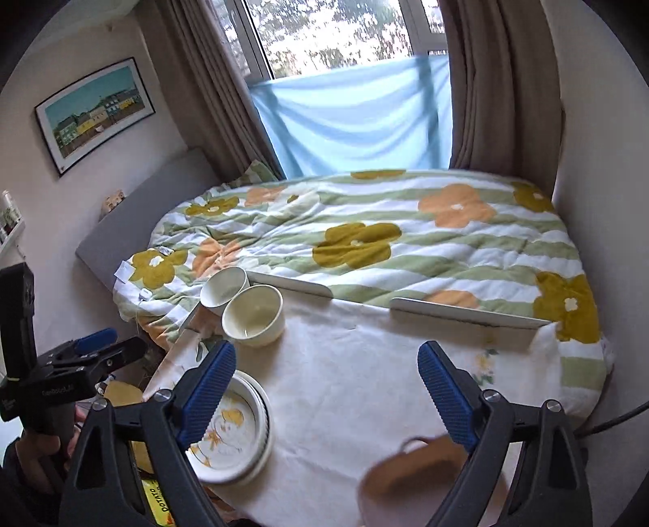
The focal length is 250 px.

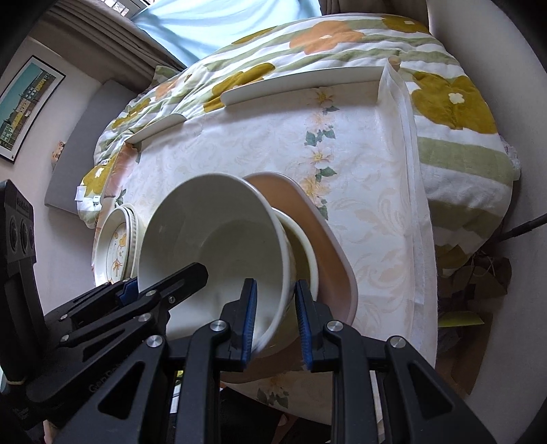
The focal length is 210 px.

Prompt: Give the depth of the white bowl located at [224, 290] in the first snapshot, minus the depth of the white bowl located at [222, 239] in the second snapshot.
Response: 35.8 cm

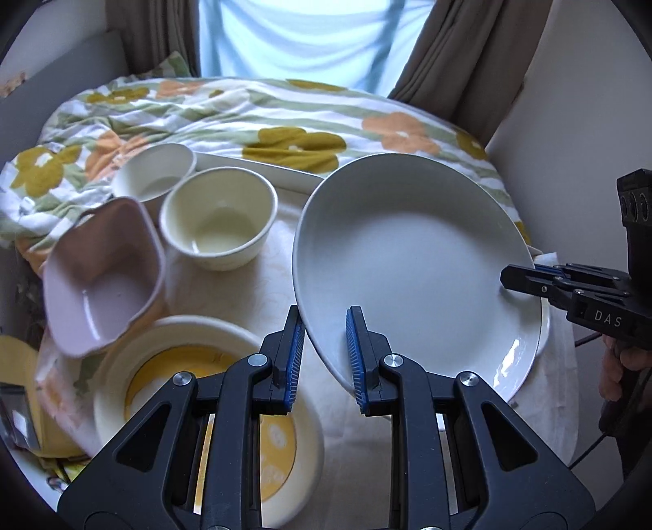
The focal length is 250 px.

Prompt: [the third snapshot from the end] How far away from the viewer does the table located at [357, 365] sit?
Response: 35.8 cm

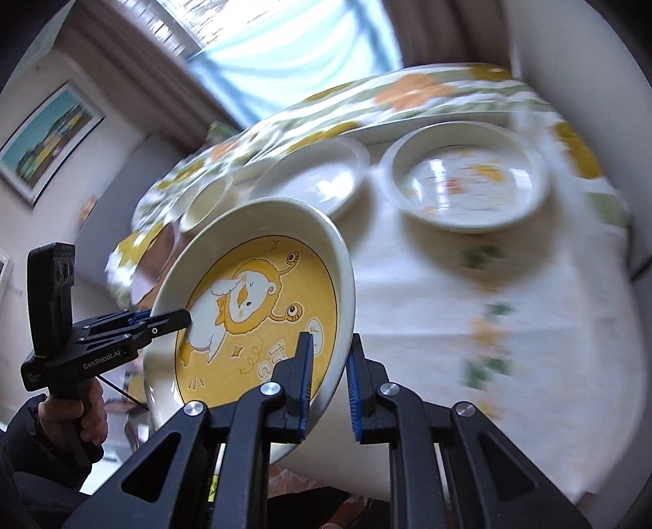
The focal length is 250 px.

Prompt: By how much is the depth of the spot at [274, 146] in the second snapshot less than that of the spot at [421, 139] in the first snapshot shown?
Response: 93.7 cm

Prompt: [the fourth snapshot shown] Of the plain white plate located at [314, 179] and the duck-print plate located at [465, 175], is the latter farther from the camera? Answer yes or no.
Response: no

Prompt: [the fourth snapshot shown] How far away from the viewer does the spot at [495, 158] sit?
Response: 22.8 cm

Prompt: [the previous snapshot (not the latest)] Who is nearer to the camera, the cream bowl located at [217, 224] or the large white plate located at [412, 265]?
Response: the large white plate

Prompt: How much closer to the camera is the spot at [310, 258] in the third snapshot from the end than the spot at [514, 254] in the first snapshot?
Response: 49.4 cm

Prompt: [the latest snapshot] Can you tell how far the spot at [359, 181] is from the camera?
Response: 28.0 cm

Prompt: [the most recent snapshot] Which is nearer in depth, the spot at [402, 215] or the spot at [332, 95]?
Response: the spot at [402, 215]

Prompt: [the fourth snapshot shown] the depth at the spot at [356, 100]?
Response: 80.8 cm

